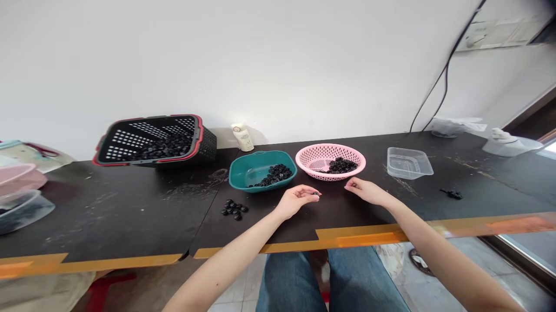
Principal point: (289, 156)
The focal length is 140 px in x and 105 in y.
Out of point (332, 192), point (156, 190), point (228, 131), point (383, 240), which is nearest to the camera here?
point (383, 240)

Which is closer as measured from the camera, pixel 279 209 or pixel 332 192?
pixel 279 209

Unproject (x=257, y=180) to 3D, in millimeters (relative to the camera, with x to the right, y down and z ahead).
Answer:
(-119, 117, 507)

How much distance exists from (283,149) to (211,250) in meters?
0.630

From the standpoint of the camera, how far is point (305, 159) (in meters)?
0.561

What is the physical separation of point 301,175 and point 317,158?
118 millimetres

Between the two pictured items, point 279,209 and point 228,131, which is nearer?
point 279,209

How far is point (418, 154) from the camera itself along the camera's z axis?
0.518 metres

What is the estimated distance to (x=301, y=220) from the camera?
37.2 centimetres

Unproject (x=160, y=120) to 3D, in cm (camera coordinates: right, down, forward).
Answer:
(-52.4, -19.3, 55.6)

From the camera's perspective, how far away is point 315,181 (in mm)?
531

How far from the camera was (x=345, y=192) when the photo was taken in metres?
0.456

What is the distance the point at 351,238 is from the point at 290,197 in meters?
0.181

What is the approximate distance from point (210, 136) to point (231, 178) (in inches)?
13.50

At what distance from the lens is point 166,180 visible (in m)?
0.570

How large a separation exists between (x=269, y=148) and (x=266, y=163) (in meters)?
0.229

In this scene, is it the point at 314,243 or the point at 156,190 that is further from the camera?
the point at 156,190

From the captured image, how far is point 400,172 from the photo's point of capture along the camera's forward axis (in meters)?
0.482

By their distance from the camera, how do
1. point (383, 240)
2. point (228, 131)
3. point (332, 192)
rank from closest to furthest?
point (383, 240) < point (332, 192) < point (228, 131)

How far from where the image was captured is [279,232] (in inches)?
13.67

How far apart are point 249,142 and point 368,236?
63.4 centimetres

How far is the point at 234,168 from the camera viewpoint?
0.478m

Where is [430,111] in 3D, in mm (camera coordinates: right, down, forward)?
(702, -294, 684)
